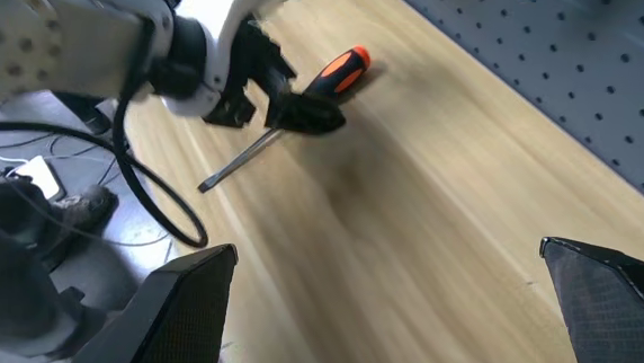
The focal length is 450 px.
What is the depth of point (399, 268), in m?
0.298
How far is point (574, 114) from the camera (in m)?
0.309
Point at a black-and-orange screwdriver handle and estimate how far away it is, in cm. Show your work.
Position in the image: (337, 78)
Edge pixels: (328, 64), (351, 86)
Size in pixels = √((351 - 328)² + (86 - 64)²) = 32 px
Real size ≈ 2.6 cm
Depth = focal length × real size / size in pixels = 450 × 2.6 / 32 = 36.6 cm
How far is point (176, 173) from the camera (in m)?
0.377
